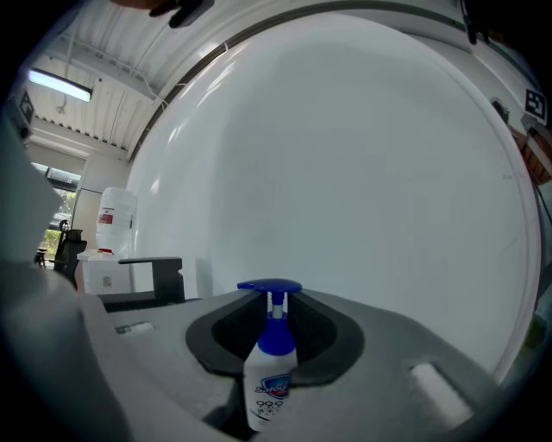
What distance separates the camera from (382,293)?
0.351 feet

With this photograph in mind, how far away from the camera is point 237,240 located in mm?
191

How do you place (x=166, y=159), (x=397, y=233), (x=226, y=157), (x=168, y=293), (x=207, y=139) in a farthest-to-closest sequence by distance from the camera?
1. (x=166, y=159)
2. (x=207, y=139)
3. (x=226, y=157)
4. (x=168, y=293)
5. (x=397, y=233)

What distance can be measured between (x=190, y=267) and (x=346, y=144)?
0.347 meters

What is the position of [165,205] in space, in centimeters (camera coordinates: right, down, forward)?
(-35.3, -5.1, 33.3)

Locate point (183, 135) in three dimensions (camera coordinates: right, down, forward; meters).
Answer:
(-0.358, -0.330, 0.374)

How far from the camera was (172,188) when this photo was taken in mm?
322

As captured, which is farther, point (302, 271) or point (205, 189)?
point (205, 189)

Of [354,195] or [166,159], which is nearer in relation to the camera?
[354,195]

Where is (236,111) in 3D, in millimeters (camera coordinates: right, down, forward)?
(-99, -265, 250)

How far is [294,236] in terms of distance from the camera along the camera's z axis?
157mm

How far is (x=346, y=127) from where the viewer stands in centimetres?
14.6

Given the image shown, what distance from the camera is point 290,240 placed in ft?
0.518

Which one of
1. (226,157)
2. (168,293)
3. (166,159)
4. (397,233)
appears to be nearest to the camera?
(397,233)

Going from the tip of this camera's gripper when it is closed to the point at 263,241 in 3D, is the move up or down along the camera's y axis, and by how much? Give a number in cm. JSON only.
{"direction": "up", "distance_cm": 2.7}

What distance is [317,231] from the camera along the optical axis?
0.480 ft

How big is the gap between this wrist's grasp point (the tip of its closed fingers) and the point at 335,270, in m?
0.075

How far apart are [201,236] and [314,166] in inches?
9.03

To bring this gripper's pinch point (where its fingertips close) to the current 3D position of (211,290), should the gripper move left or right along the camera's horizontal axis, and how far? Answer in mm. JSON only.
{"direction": "left", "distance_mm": 110}

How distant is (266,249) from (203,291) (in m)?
0.162

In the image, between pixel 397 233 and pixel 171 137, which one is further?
pixel 171 137

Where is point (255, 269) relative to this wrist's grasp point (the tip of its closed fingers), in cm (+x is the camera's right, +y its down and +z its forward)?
(-2.3, 1.2, 6.5)

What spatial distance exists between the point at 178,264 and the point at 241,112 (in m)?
0.334

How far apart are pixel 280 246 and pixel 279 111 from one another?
236 millimetres

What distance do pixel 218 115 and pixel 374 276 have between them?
1.564ft

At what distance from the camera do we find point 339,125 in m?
0.150

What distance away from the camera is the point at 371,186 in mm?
127
